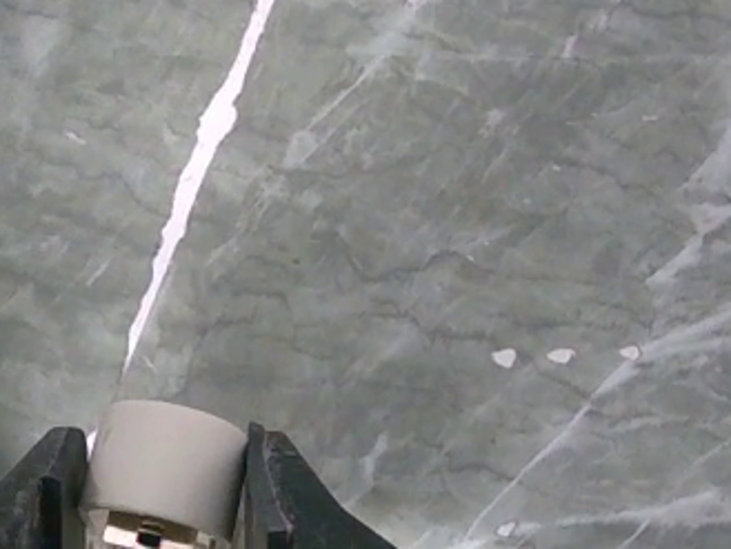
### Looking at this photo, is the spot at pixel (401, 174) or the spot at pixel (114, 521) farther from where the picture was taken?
the spot at pixel (401, 174)

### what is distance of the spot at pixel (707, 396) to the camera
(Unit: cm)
20.1 centimeters

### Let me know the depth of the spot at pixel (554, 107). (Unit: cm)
19.2 centimeters

